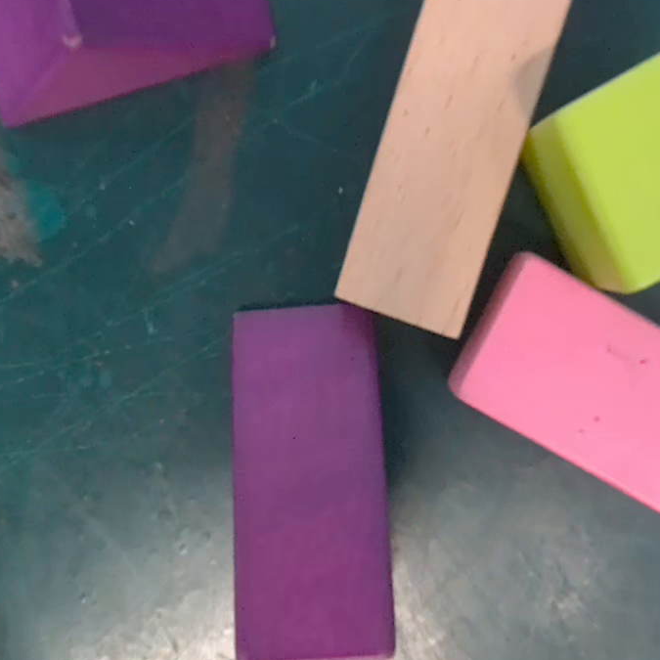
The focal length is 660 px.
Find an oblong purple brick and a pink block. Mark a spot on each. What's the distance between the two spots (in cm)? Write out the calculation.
Oblong purple brick: pixel (304, 369), depth ≈ 12.4 cm
Pink block: pixel (565, 369), depth ≈ 12.1 cm
Gap across the image ≈ 4.8 cm
Depth gap = 12.4 - 12.1 = 0.3 cm
Distance = √(gap across the image² + depth gap²) = √(4.8² + 0.3²) = 4.8 cm
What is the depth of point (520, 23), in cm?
11.4
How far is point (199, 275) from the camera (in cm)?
13.5
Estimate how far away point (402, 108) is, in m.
0.12
